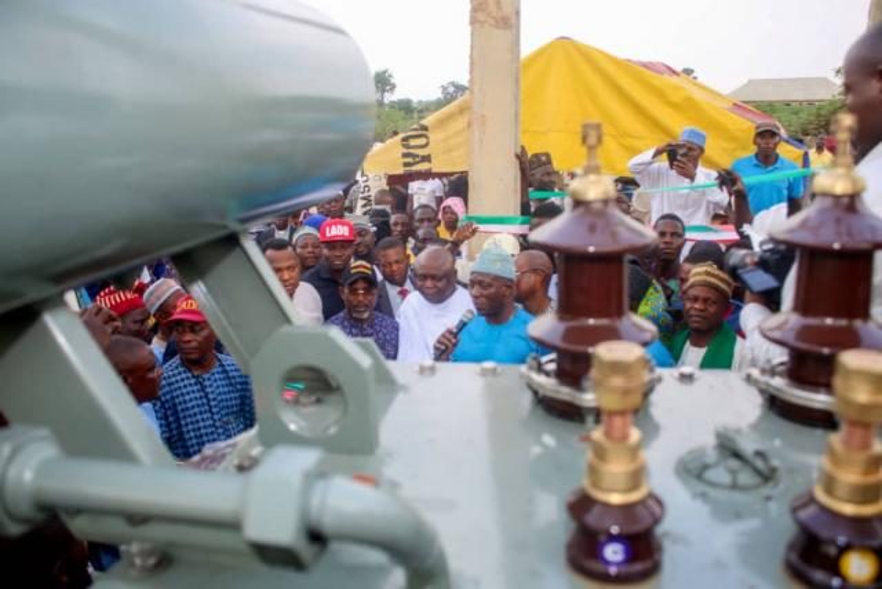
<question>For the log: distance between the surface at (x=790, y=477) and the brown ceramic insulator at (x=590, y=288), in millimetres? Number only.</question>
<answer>326</answer>
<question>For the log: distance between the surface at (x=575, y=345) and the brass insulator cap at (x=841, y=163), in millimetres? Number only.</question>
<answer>384</answer>
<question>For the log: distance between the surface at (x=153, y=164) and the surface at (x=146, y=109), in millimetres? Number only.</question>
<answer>61</answer>
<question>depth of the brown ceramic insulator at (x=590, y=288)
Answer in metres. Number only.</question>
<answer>1.484</answer>
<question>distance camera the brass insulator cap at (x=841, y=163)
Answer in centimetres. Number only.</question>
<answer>142.5</answer>
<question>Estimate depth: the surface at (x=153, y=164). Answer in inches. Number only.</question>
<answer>51.0</answer>
